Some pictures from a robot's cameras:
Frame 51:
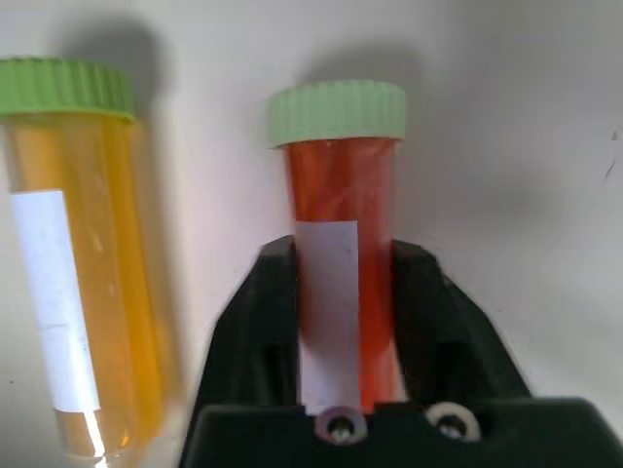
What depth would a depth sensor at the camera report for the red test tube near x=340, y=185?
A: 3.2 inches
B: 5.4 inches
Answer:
A
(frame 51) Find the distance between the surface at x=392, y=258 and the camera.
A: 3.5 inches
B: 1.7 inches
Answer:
A
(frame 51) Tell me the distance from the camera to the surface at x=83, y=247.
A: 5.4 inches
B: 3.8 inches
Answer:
B
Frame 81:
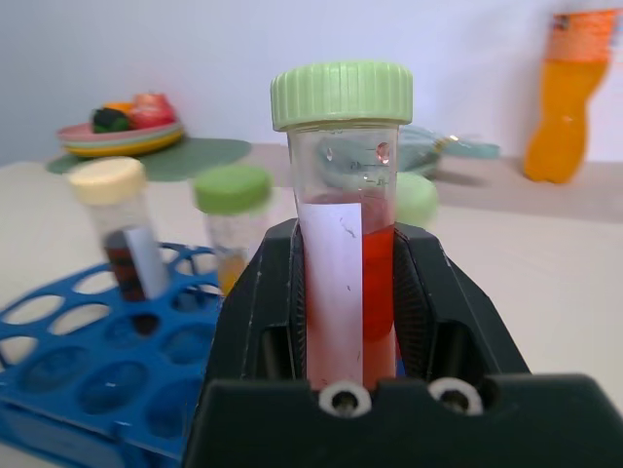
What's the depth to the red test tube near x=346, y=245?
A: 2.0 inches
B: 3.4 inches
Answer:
B
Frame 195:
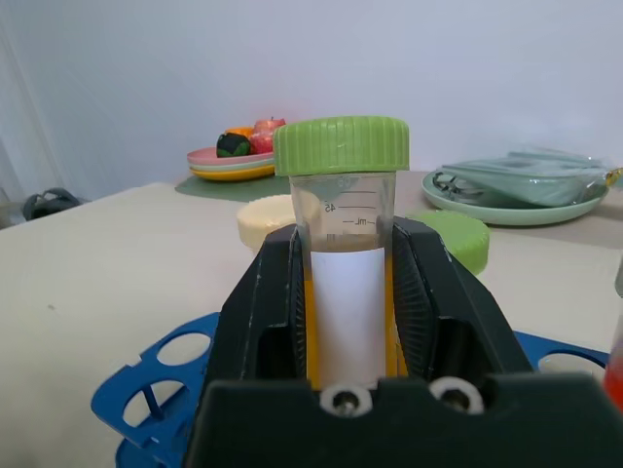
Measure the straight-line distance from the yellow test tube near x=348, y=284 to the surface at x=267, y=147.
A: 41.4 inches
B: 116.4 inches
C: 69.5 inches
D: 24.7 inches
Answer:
D
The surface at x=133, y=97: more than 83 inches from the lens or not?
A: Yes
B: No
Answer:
B
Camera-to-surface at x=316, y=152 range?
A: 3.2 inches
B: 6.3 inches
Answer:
A
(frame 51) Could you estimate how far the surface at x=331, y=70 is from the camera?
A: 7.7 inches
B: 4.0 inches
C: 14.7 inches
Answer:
B
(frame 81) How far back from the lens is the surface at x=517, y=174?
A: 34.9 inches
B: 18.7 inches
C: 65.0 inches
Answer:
B
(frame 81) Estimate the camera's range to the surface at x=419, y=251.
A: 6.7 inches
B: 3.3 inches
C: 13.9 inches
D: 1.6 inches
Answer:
B
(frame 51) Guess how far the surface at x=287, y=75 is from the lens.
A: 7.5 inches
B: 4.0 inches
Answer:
B
